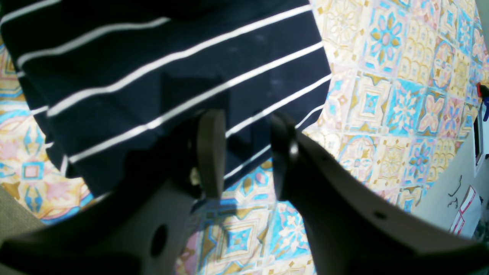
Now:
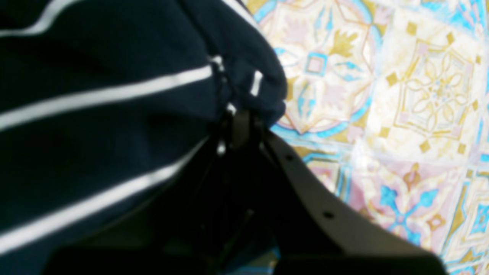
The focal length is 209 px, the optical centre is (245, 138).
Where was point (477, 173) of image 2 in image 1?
[362, 73]
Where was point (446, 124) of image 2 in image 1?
[346, 42]
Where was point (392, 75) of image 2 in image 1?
[319, 10]
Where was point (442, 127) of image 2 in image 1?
[344, 44]
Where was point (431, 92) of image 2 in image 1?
[339, 22]
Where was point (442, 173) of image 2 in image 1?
[346, 71]
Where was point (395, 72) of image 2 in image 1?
[321, 8]
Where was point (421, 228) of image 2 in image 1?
[337, 103]
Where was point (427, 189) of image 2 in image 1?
[339, 79]
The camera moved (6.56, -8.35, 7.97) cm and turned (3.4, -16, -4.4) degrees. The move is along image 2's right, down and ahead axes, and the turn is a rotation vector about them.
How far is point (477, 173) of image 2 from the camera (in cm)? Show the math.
Match in image 1: (362, 73)
Lens distortion: too large to triangulate
Depth by eye ≈ 15.2 cm
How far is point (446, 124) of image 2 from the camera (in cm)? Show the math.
Match in image 1: (346, 42)
Lens distortion: small
Without the rotation = (346, 42) rotated by (-3.4, 16, 4.4) degrees = (436, 50)
Parallax in y = 50 - 124 = -74 px
Pixels from centre = 50 - 138 = -88 px
Depth = (focal length * move down - pixels from centre * move ahead) / parallax = (209 * (-8.35) - (-88) * 7.97) / (-74) = (-1745.15 - (-701.36)) / (-74) = -1043.79 / (-74) = 14.1 cm
